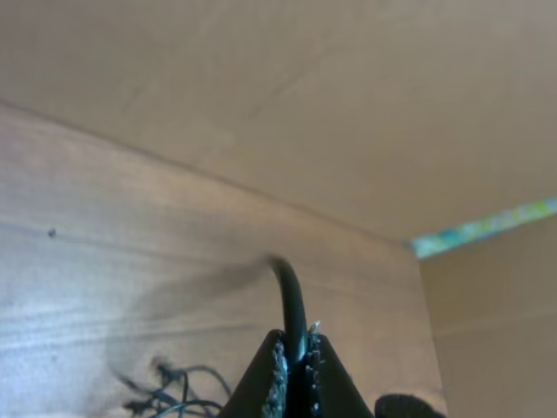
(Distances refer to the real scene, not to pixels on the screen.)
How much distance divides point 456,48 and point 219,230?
0.458 m

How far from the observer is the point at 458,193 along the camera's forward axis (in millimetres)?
832

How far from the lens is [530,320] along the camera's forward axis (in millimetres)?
873

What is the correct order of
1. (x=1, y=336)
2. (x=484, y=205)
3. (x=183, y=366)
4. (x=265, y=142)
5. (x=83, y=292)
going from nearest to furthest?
1. (x=1, y=336)
2. (x=83, y=292)
3. (x=183, y=366)
4. (x=265, y=142)
5. (x=484, y=205)

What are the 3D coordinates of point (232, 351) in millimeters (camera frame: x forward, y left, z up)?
(633, 72, -225)

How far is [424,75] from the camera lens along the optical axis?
1.717 ft

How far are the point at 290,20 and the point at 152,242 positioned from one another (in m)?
0.370

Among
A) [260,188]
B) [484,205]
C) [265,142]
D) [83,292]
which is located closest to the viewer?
[83,292]

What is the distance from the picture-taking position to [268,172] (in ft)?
2.397

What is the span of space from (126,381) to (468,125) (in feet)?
2.046

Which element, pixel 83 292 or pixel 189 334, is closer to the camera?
pixel 83 292

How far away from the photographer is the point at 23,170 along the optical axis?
52.9 cm

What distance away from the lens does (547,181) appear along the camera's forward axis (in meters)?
0.801

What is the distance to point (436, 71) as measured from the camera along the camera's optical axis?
51.7 cm

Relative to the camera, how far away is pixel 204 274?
650 millimetres

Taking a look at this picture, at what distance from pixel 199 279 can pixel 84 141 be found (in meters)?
0.267

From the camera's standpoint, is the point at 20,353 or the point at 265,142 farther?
the point at 265,142

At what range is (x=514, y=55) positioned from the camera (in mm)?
493

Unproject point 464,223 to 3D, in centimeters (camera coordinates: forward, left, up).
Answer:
(97.9, -47.4, -3.6)

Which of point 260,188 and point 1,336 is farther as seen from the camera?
point 260,188

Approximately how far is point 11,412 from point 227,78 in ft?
1.477

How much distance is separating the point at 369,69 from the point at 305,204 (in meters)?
0.385

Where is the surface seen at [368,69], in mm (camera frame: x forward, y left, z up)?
(511, -118, 183)
